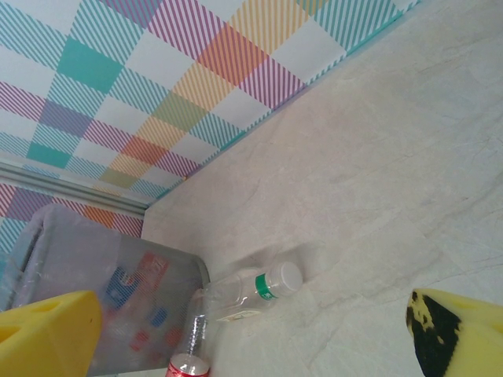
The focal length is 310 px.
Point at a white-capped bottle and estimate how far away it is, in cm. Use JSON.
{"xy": [240, 296], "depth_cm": 42.0}
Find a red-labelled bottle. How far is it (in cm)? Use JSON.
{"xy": [189, 361], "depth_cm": 47.1}
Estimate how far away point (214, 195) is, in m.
0.66
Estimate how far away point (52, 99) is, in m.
0.59
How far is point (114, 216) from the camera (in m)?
0.96
